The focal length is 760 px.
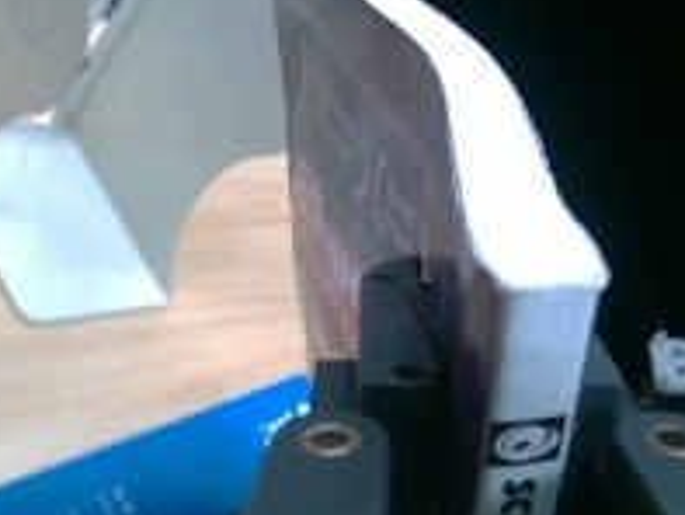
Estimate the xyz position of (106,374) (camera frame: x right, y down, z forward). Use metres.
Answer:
(-0.111, 0.055, 0.360)

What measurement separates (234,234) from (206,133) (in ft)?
0.387

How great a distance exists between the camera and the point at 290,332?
18.53 inches

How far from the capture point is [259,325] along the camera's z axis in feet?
1.495

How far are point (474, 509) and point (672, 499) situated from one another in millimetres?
18

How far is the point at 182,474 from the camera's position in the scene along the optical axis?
293 millimetres

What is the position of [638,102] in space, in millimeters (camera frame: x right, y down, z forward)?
(464, -242, 1167)

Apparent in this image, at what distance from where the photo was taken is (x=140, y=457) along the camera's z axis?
0.939ft

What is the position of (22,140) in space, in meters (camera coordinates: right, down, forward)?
(-0.176, -0.064, 0.427)

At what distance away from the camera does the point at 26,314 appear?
35.1 cm

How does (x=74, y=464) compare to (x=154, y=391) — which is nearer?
(x=74, y=464)

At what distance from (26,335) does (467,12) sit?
1.201 metres

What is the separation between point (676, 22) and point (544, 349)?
1.221 m

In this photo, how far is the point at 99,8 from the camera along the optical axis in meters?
0.408

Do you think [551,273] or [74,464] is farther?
[74,464]

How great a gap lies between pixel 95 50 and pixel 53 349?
0.572 ft

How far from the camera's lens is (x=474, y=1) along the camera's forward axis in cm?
137.2

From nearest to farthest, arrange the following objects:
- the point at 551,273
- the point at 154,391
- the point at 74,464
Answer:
the point at 551,273 < the point at 74,464 < the point at 154,391

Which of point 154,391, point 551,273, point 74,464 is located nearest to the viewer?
point 551,273

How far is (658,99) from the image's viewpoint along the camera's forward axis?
114.4cm

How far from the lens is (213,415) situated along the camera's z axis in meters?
0.323

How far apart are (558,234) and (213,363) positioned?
0.361 meters
